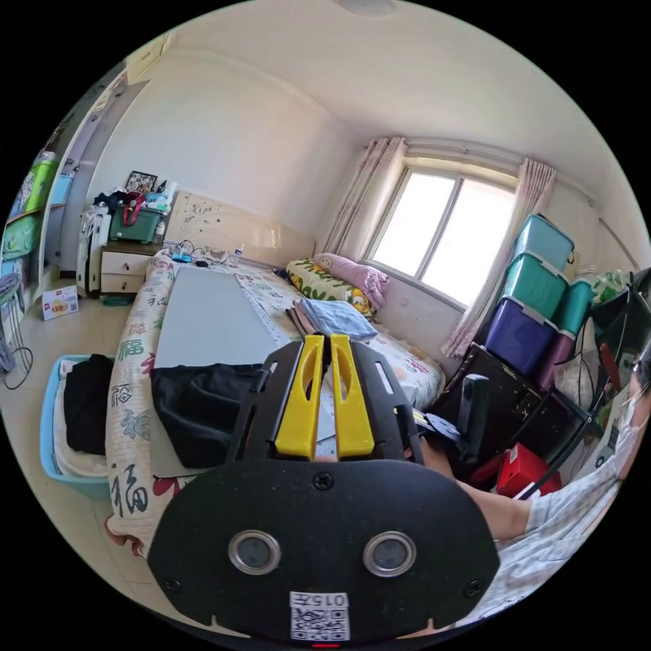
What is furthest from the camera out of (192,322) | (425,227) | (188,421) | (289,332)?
(425,227)

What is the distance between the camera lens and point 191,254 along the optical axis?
151.8 centimetres

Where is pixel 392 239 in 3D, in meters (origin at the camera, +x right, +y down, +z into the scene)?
(0.912, -1.298, 2.410)

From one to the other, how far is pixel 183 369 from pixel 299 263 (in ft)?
6.779

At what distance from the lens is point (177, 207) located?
1486mm

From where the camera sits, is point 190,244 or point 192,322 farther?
point 190,244

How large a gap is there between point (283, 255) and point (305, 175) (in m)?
1.308

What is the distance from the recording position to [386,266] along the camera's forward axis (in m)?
2.400

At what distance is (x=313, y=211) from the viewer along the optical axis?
8.868 ft

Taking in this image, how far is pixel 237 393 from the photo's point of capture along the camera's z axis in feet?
1.533

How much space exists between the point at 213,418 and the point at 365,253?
2760 mm

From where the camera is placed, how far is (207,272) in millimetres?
1422

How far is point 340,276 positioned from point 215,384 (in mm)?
1826

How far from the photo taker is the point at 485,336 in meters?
1.298

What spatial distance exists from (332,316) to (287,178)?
240.9 cm

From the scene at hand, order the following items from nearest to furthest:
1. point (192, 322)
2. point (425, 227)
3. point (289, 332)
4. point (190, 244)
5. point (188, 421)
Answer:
point (188, 421) < point (192, 322) < point (289, 332) < point (190, 244) < point (425, 227)

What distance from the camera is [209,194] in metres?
1.679

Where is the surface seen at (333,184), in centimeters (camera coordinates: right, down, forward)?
(9.3, -245.6, 260.0)

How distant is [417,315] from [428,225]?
1.235 meters

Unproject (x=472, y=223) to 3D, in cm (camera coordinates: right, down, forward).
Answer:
(171.2, -128.7, 164.4)

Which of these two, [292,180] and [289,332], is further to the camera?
[292,180]

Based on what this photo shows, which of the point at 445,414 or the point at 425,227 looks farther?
the point at 425,227

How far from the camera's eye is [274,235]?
2.512 m
